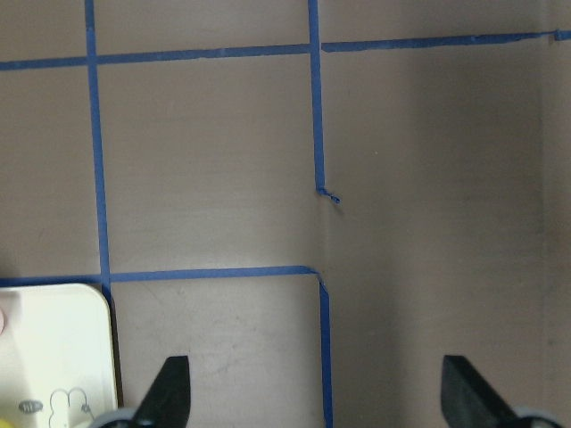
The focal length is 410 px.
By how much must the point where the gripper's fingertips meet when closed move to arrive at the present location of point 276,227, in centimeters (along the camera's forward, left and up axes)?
(29.0, 2.5, 4.4)

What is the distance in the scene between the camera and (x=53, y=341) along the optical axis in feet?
1.51

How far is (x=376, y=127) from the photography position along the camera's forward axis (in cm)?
44.2

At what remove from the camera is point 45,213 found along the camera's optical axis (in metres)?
0.46

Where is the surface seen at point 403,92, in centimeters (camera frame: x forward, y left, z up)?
(44.0, -12.3, 13.1)

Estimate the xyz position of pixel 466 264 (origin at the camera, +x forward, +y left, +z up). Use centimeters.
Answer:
(44.7, -19.3, -5.3)

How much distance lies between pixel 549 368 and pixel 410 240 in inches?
8.19

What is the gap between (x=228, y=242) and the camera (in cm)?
45.2

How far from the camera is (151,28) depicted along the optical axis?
443 millimetres

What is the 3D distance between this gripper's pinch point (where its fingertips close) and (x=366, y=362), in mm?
321

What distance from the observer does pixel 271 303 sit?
0.45 metres

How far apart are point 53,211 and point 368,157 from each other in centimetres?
34.8

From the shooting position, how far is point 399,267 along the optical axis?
449mm

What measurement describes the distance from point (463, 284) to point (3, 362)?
518mm

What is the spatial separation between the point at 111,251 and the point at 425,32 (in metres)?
0.41

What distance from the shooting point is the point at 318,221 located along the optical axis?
448 mm

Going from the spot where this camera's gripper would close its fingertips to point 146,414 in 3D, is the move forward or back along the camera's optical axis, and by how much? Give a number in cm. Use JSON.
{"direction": "back", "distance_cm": 5.0}

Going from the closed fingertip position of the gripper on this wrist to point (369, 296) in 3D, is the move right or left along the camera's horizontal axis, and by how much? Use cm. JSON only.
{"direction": "right", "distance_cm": 7.7}

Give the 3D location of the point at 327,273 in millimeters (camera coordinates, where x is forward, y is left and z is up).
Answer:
(451, -44, -63)

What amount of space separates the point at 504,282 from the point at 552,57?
0.800 ft

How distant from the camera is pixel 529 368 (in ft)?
1.48

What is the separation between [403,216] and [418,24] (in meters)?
0.20
